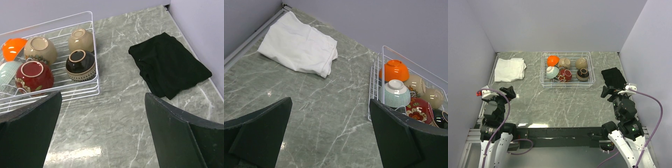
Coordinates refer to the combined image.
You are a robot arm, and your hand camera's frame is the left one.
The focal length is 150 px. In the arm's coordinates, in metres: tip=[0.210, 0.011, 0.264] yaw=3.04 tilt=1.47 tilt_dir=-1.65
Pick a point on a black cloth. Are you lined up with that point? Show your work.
Black cloth: at (169, 65)
Spot straight below the gripper: (129, 143)
Offset right in the image ≈ 0.138 m
Offset up in the image ≈ 0.202 m
Image right, in the arm's axes = (cos(yaw), sin(yaw)) = (cos(3.04), sin(3.04)) = (-0.995, 0.101)
Image up, in the arm's axes = (-sin(yaw), cos(yaw)) = (-0.101, -0.995)
Move = offset right · image right + offset up · image up = 0.138 · (-0.995, 0.101) + 0.202 · (-0.101, -0.995) = (-0.158, -0.187) m
New position = tip + move = (0.210, 0.011) + (-0.158, -0.187) = (0.052, -0.176) m
Length of the move = √((-0.158)² + (-0.187)²) = 0.245 m
Lined up (within 0.02 m)? 0.245 ≥ 0.02, so no
